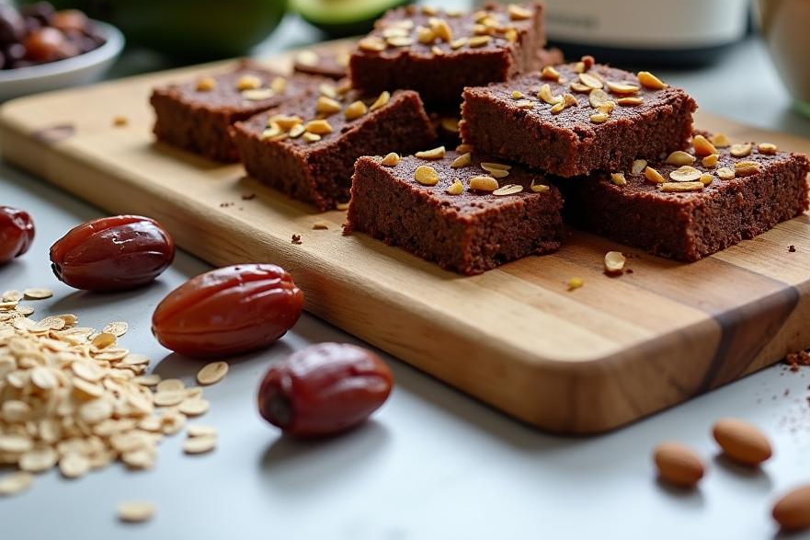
the almond located at (742, 441) z distance from camera:
25 in
